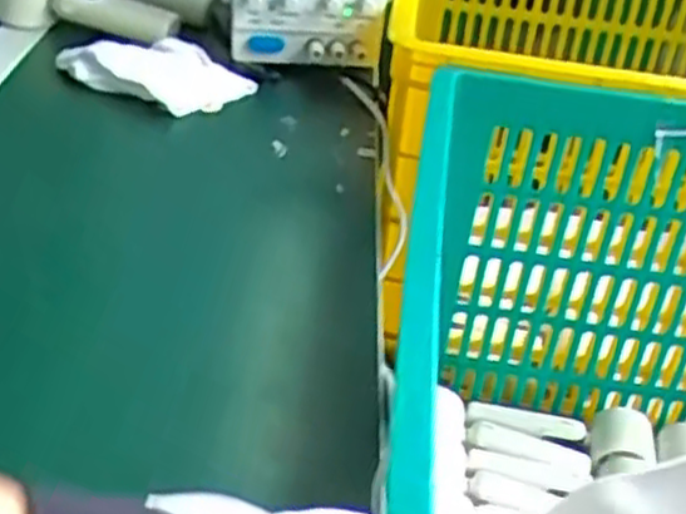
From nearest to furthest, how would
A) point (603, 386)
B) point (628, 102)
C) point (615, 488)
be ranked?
point (615, 488) < point (628, 102) < point (603, 386)

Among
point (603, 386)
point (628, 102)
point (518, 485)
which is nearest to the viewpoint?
point (628, 102)

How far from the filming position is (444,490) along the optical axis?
0.722 meters

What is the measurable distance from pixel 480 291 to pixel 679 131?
212 mm

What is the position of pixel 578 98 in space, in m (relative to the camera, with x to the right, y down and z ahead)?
(0.175, -0.118, 0.673)

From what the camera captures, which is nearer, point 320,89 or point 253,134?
point 253,134

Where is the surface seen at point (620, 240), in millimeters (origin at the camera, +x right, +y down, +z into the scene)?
(225, -14, 736)

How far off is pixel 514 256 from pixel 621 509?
0.536m

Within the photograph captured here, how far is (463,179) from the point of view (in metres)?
0.747

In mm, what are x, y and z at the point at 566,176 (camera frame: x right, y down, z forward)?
(185, -67, 751)

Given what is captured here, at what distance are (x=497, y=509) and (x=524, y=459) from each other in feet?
0.223

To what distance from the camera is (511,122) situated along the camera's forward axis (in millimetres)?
675

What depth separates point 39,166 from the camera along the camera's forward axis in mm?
656

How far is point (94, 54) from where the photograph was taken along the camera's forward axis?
73.0 cm

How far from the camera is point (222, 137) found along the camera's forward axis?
68.7cm

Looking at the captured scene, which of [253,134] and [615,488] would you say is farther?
[253,134]

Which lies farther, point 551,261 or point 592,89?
point 551,261

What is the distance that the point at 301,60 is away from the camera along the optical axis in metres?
0.788

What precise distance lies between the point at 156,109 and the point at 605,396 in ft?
1.532

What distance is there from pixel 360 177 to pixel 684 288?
0.990 ft

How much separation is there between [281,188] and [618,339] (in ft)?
1.136

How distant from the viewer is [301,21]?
0.769 m

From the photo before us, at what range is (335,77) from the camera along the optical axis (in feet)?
2.569
